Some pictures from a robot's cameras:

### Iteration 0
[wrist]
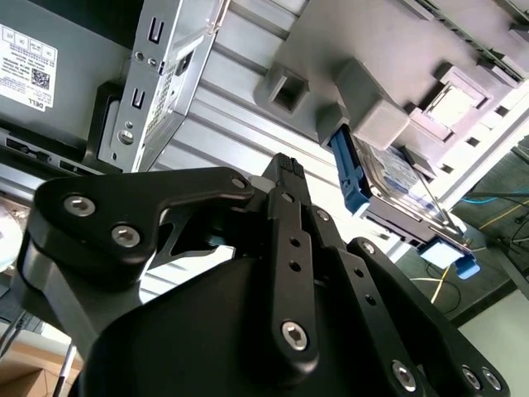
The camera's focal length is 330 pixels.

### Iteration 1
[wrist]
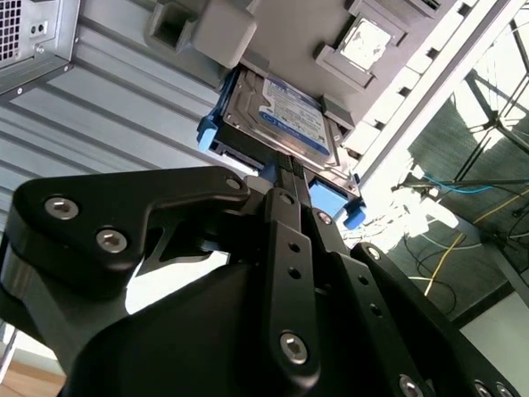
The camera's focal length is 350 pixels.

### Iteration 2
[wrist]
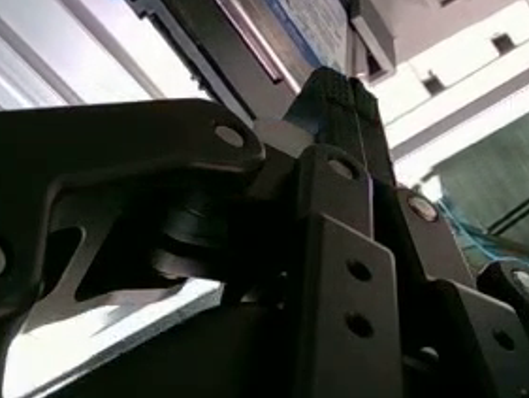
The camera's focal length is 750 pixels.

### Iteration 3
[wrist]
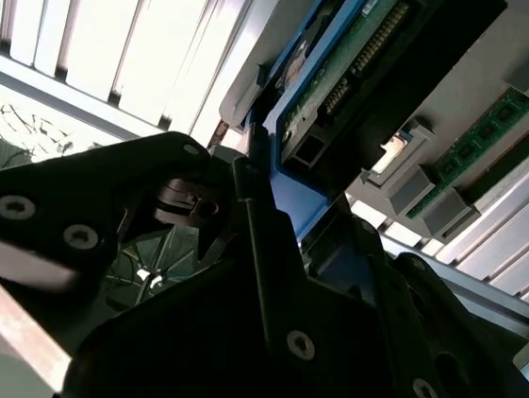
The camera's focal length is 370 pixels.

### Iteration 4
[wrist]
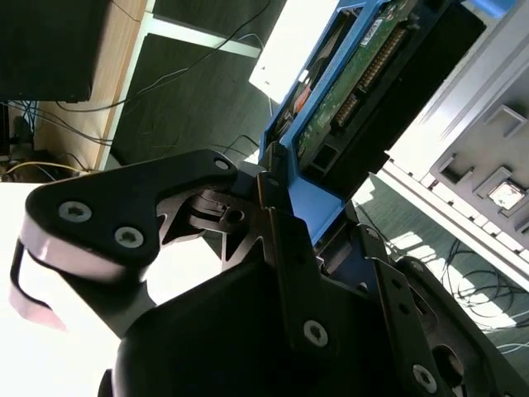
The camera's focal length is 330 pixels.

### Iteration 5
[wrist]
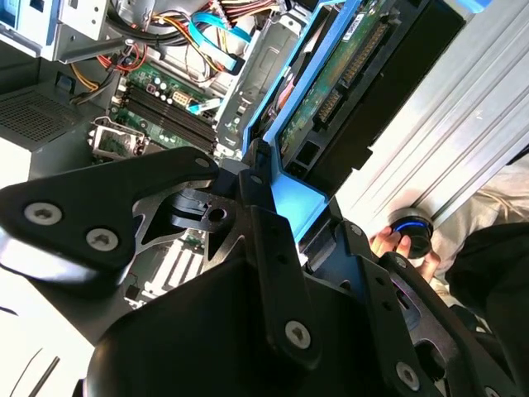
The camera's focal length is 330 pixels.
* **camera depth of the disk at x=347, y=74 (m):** 0.113
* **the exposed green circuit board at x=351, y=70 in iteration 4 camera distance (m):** 0.127
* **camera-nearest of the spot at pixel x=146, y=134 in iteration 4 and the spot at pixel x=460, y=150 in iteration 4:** spot at pixel x=460, y=150 in iteration 4
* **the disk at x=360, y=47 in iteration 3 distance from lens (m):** 0.098
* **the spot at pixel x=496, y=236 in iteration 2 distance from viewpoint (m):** 1.294
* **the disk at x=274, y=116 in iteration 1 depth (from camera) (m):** 0.248
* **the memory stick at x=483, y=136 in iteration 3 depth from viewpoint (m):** 0.248
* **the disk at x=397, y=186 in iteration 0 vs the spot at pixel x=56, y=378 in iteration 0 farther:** spot at pixel x=56, y=378 in iteration 0
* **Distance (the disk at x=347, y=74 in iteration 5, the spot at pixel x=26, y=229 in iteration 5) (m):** 0.103
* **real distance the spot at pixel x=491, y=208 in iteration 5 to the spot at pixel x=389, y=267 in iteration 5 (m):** 0.741
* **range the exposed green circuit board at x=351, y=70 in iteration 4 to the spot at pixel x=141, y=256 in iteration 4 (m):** 0.104
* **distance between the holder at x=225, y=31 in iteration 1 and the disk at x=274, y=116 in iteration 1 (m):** 0.074
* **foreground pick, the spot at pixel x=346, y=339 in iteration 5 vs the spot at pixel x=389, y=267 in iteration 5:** spot at pixel x=346, y=339 in iteration 5
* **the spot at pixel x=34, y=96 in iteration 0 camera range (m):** 0.198
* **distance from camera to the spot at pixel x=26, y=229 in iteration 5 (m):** 0.061
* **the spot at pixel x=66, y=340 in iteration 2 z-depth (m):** 0.508
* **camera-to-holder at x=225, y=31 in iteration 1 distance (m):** 0.187
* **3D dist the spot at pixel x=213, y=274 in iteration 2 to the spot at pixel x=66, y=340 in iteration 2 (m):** 0.417
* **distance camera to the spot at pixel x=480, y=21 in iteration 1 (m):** 0.311
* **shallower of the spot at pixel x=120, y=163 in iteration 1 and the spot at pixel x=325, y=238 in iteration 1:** spot at pixel x=325, y=238 in iteration 1
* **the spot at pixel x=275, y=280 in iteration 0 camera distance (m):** 0.077
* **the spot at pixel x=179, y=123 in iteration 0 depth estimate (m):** 0.342
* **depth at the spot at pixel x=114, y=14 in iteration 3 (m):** 0.235
